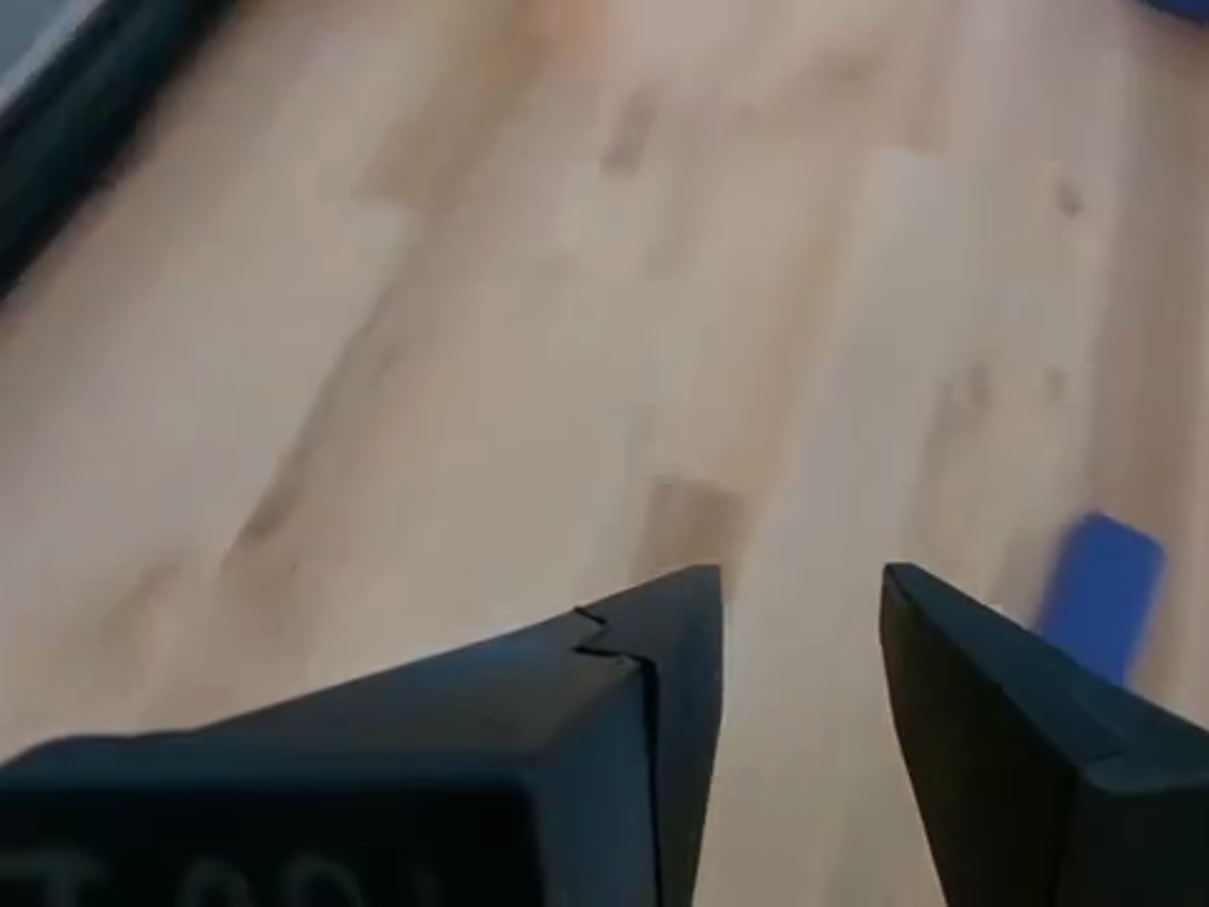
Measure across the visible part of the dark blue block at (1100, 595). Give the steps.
Actual span: about 3.0 cm
Edges: (1050, 579), (1148, 611)
Span in the image = sqrt((1148 - 1050)^2 + (611 - 579)^2) = 103 px
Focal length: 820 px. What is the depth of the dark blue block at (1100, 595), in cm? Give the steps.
Distance from the camera = focal length * actual span / span in the image = 820 * 3.0 / 103 = 23.9 cm
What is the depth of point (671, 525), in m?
0.233
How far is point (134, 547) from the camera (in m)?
0.214
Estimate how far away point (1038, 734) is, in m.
0.062
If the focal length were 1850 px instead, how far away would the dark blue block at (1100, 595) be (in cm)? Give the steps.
Distance from the camera = focal length * actual span / span in the image = 1850 * 3.0 / 103 = 53.9 cm
